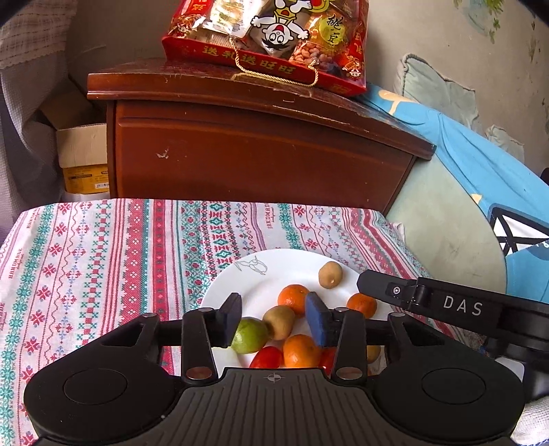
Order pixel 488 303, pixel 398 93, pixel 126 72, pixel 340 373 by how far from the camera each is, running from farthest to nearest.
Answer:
1. pixel 398 93
2. pixel 126 72
3. pixel 488 303
4. pixel 340 373

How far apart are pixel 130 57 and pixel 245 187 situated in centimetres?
53.0

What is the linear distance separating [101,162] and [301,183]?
0.340 meters

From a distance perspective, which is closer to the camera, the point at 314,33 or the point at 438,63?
the point at 314,33

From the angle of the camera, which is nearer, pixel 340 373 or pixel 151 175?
pixel 340 373

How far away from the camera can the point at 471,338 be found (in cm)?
25.4

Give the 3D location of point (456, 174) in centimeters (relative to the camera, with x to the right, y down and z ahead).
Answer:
(27.9, -9.7, 31.5)

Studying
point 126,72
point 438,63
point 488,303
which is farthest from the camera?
point 438,63

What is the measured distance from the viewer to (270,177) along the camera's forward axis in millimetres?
334

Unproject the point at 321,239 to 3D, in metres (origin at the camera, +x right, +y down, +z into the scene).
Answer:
(0.063, 0.004, 0.345)

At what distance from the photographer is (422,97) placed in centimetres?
49.9

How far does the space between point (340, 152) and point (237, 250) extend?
0.193 metres

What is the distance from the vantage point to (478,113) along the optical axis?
0.665m

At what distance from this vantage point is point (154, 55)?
1.568 ft

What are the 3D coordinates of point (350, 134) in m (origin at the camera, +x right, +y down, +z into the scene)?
(0.101, -0.138, 0.315)

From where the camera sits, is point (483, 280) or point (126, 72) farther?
point (483, 280)

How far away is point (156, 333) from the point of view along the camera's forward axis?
0.267ft

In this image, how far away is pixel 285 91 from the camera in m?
0.246

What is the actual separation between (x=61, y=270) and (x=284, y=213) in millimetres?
286

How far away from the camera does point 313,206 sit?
37.1 centimetres

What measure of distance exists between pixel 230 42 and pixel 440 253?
0.501 meters

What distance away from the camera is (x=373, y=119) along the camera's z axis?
0.957 feet

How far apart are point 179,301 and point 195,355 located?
0.160 metres
